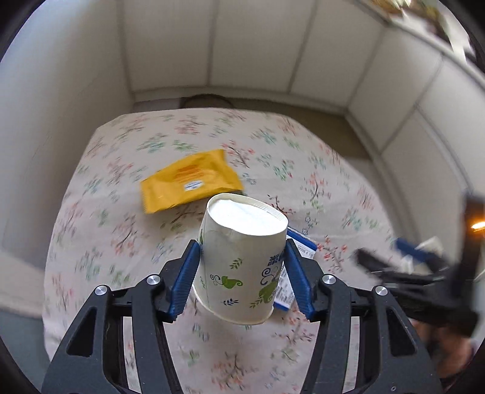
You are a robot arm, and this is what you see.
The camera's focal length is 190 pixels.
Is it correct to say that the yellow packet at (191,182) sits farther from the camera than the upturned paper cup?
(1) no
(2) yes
2
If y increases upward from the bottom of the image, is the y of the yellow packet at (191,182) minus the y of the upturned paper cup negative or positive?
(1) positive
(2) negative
1
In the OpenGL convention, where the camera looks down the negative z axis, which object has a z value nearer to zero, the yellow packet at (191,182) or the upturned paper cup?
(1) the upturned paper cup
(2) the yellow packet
1
